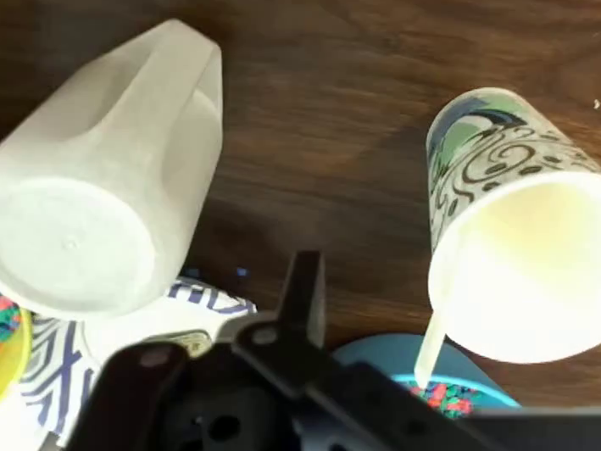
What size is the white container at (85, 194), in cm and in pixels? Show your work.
True span ≈ 12.3 cm
Opposite edges: (3, 293), (220, 85)
Span in the image = √((220 − 3)² + (293 − 85)²) = 301 px
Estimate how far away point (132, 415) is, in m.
0.092
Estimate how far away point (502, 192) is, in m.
0.201
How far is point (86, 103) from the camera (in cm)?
23.7
